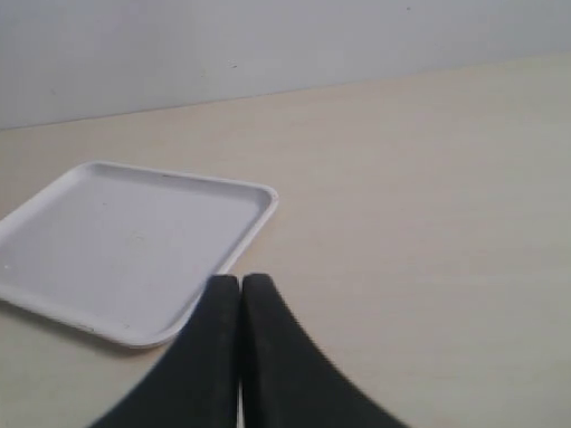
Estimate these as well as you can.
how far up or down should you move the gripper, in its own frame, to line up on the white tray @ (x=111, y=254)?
down 169 millimeters
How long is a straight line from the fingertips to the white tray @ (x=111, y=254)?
379 millimeters
